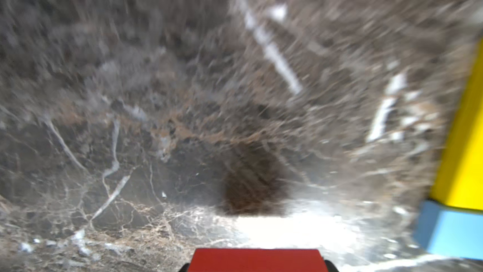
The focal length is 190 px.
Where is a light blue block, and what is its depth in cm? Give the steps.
Position in the image: (454, 232)
Edge pixels: (468, 258), (474, 211)
Size in the image = √((474 − 468)² + (258 − 211)²) = 47 px
Real size ≈ 2.9 cm
Depth = focal length × real size / size in the image = 190 × 2.9 / 47 = 11.7 cm
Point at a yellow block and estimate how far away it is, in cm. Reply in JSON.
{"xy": [471, 157], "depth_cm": 10.4}
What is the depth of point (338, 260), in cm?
13.6
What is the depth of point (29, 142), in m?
0.122
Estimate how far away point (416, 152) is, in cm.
11.8
